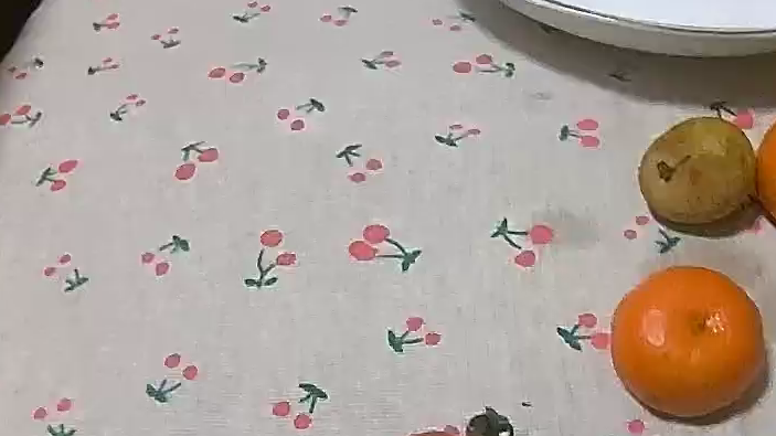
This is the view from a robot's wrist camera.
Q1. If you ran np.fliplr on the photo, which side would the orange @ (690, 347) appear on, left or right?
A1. left

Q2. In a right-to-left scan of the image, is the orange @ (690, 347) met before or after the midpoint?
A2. before

